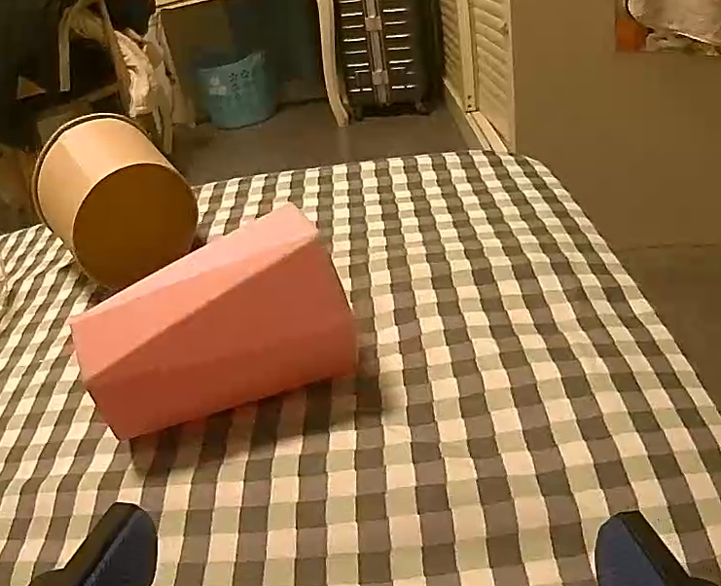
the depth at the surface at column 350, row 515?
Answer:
approx. 173 millimetres
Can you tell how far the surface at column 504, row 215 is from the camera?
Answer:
approx. 322 millimetres
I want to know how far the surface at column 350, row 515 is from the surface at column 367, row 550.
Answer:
approx. 14 millimetres
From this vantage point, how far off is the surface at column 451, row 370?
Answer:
approx. 222 millimetres
